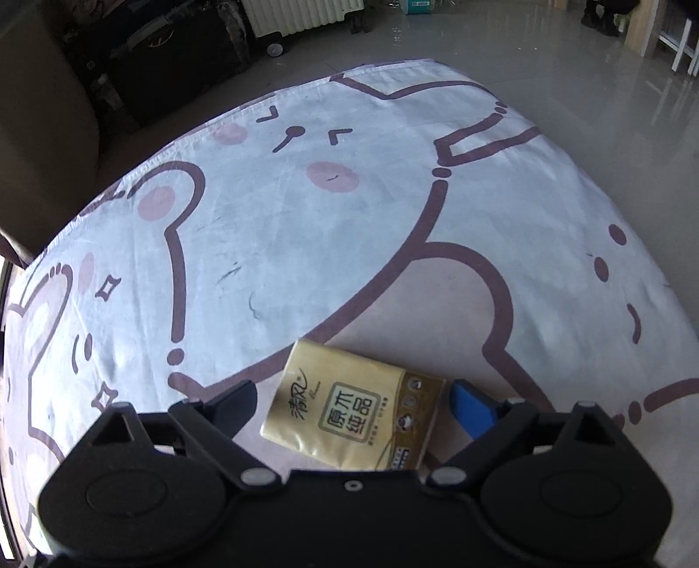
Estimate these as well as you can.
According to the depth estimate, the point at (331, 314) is 7.3 inches from the camera.
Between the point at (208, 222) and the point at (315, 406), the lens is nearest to the point at (315, 406).
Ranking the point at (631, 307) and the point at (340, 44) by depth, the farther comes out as the point at (340, 44).
